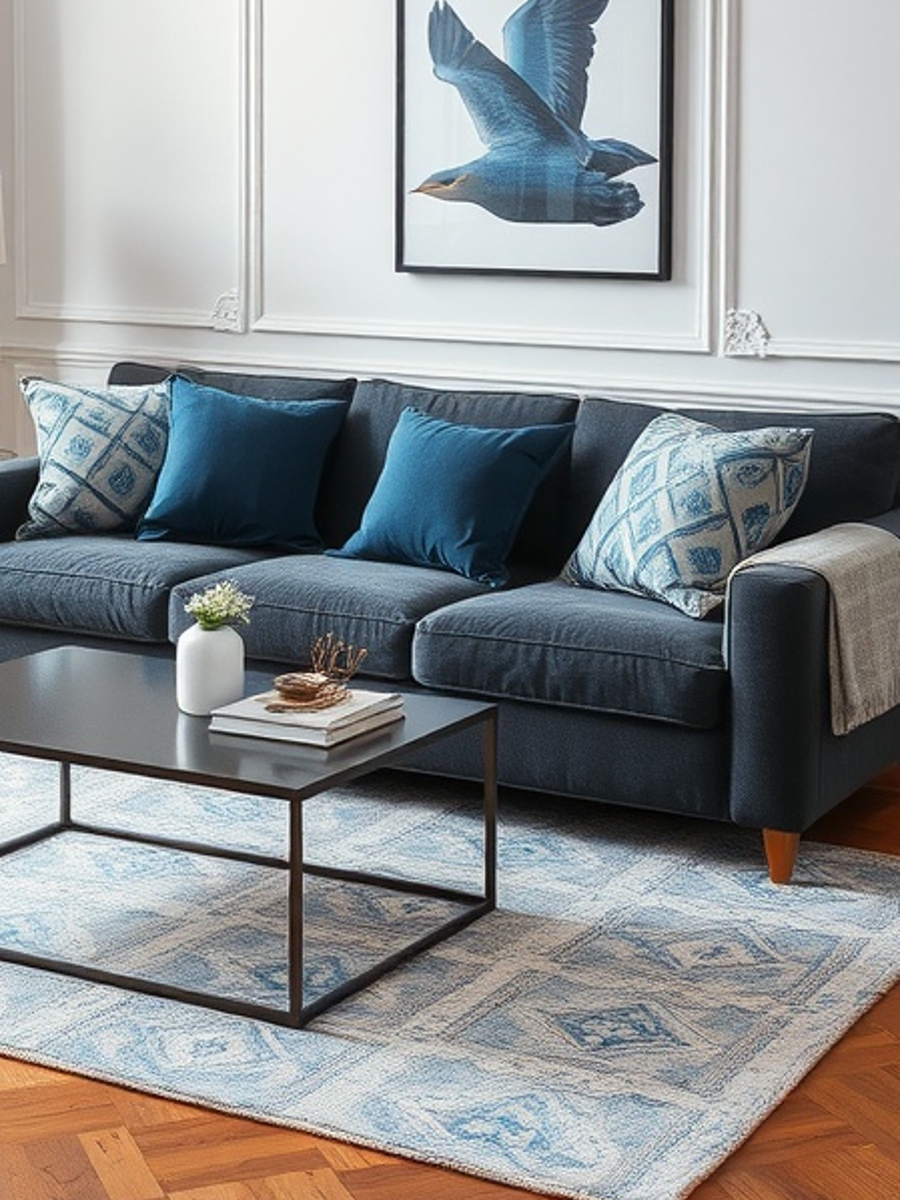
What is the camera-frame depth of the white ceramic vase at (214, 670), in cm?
369.9
